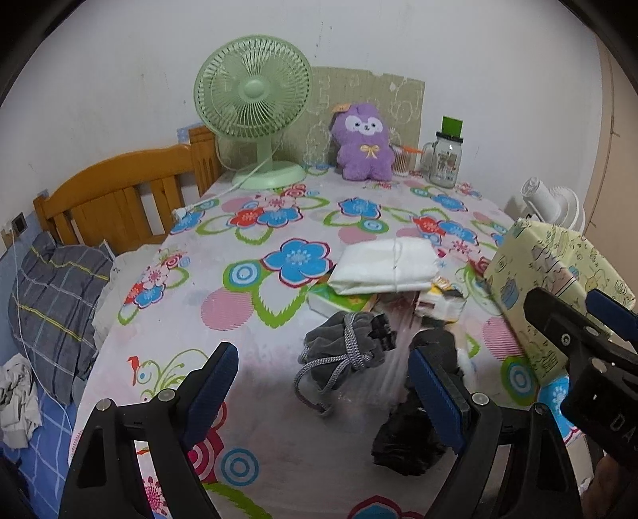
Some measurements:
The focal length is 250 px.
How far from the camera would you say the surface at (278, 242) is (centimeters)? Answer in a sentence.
Looking through the camera, the surface at (278, 242) is about 32.7 cm away.
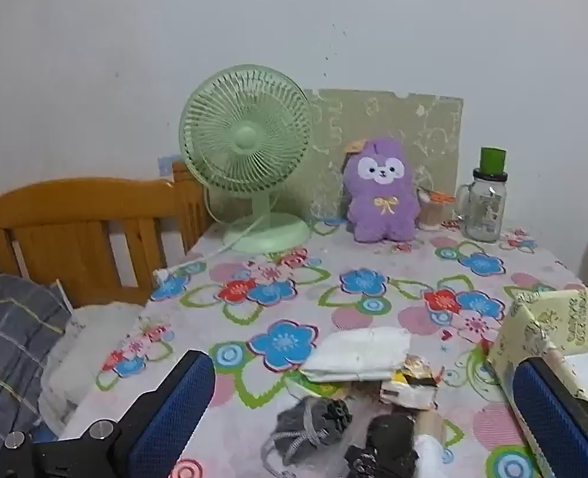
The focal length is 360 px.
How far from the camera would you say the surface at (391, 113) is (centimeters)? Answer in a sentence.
Looking through the camera, the surface at (391, 113) is about 72.3 cm away.
